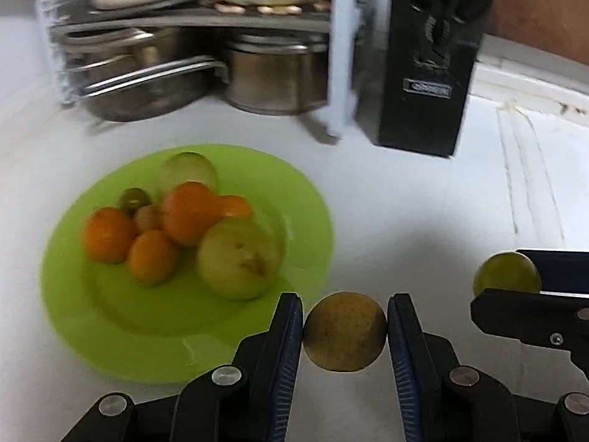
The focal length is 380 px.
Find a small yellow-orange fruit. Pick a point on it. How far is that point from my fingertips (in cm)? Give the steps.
Where the fingertips would meet: pixel (343, 306), depth ≈ 13.1 cm
Small yellow-orange fruit: pixel (344, 330), depth ≈ 11.6 cm
Ahead = object depth - fingertip depth = 11.6 - 13.1 = -1.5 cm
Right of the fingertips ≈ 0.0 cm
Down from the fingertips ≈ 0.4 cm
Distance = √(ahead² + right² + down²) = √((-1.5)² + 0.0² + 0.4²) = 1.6 cm
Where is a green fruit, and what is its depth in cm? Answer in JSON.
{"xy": [505, 273], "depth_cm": 14.4}
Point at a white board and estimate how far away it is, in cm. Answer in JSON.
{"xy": [345, 52], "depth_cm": 30.4}
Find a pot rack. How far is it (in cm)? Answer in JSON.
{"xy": [198, 21], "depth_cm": 30.9}
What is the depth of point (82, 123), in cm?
39.9
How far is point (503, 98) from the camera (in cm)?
49.1
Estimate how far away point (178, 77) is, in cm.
39.5
